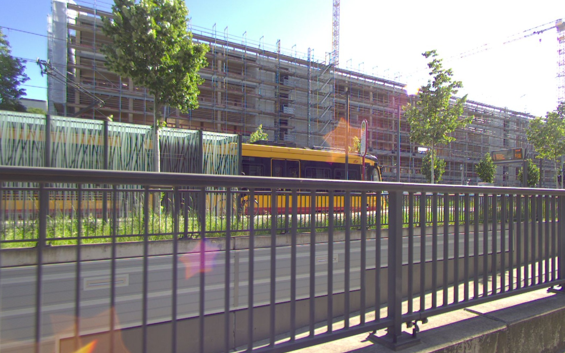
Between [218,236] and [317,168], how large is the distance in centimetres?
1250

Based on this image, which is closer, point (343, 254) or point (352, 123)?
point (343, 254)

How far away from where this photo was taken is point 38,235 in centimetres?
659

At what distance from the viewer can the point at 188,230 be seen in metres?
7.40

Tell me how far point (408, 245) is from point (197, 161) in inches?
265

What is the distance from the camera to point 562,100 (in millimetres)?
17925

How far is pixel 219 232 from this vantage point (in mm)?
8017

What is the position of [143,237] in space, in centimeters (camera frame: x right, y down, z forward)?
(-292, 123, 729)

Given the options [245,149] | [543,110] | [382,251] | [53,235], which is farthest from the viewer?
[543,110]

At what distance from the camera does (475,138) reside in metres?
79.1

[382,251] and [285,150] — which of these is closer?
[382,251]

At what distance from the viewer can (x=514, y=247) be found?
9.98 feet

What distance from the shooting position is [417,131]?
13.2 metres

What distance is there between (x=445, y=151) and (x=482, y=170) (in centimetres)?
3107

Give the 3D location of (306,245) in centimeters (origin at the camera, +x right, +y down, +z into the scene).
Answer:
(61, 166, 853)

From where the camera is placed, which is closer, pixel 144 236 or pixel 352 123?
pixel 144 236

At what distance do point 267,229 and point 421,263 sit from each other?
5256mm

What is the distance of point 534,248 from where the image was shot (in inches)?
124

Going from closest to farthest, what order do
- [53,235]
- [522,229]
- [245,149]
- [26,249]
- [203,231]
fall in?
[522,229] → [26,249] → [53,235] → [203,231] → [245,149]

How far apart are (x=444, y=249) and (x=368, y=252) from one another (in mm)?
3417

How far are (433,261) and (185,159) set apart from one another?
27.0 ft

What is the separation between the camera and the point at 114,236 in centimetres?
711

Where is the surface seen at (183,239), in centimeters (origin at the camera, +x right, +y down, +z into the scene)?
(-204, 126, 713)
